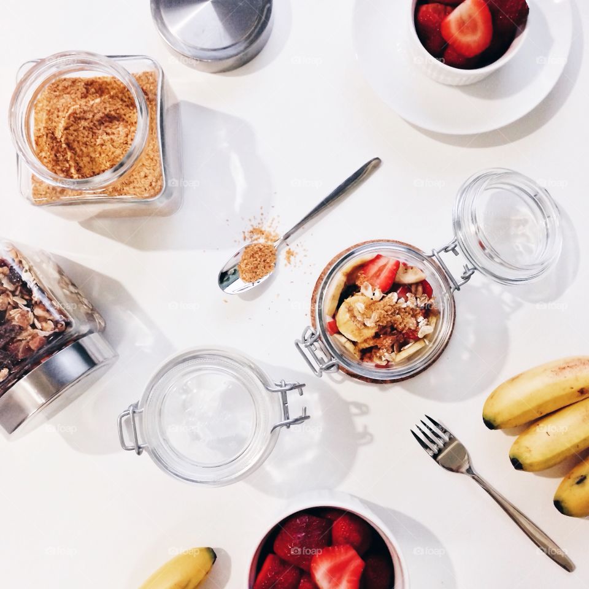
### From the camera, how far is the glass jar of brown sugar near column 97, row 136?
Around 51.0 cm.

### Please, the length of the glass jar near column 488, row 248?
I'd guess 18.7 cm.

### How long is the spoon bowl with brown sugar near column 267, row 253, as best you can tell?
Somewhere around 13.9 cm.

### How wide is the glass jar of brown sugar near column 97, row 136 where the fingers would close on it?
I'd say 11.2 cm.

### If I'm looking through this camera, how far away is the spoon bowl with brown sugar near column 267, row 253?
Somewhere near 56.6 cm.

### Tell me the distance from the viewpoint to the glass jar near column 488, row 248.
Estimated at 52.5 cm.

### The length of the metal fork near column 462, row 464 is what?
Best guess, 14.5 cm.

